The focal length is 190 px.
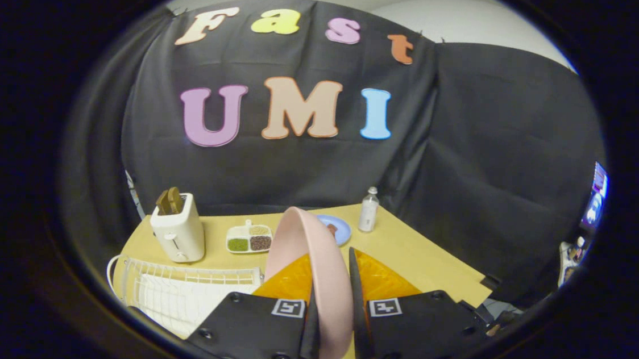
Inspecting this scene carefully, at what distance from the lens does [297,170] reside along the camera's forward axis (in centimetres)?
92.8

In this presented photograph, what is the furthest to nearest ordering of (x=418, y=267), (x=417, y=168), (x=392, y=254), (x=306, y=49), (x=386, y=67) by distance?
(x=417, y=168) → (x=386, y=67) → (x=306, y=49) → (x=392, y=254) → (x=418, y=267)

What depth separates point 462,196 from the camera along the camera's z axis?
807mm

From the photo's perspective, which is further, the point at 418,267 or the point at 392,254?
the point at 392,254

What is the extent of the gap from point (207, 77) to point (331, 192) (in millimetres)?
937

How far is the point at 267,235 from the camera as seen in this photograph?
0.631 metres

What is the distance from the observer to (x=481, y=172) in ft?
2.289

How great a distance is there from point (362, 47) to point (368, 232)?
107.7 cm

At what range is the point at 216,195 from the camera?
849 millimetres

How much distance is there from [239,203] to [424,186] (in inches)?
43.58

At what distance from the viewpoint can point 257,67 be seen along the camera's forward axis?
2.214ft

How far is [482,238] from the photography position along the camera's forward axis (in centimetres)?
65.2

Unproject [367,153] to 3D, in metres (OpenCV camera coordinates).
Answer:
(0.261, -0.163, 0.985)

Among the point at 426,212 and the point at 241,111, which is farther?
the point at 426,212

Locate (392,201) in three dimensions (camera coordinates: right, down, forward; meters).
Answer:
(0.459, 0.165, 1.106)

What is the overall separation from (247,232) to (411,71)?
4.321ft

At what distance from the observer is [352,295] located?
0.077 m

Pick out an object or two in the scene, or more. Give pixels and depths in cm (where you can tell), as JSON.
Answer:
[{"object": "tan table", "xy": [409, 251], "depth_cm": 54.4}, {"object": "small white tray", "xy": [249, 239], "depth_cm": 58.9}, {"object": "blue saucer", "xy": [341, 232], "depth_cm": 67.6}, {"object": "pink plate", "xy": [316, 262]}, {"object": "clear bottle", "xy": [368, 210]}, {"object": "white toaster", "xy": [178, 234]}]
